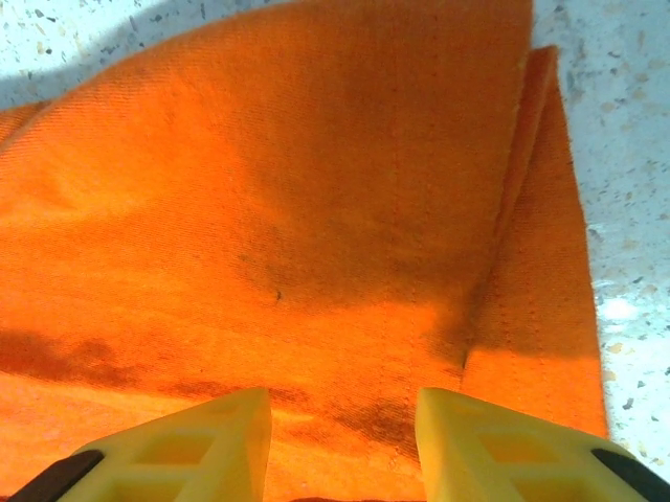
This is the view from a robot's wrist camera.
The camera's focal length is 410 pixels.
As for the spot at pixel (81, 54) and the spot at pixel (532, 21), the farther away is the spot at pixel (81, 54).
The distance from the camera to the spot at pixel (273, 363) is 118 millimeters.
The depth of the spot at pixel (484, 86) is 77 millimeters.
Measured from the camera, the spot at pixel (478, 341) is 101 millimeters away.
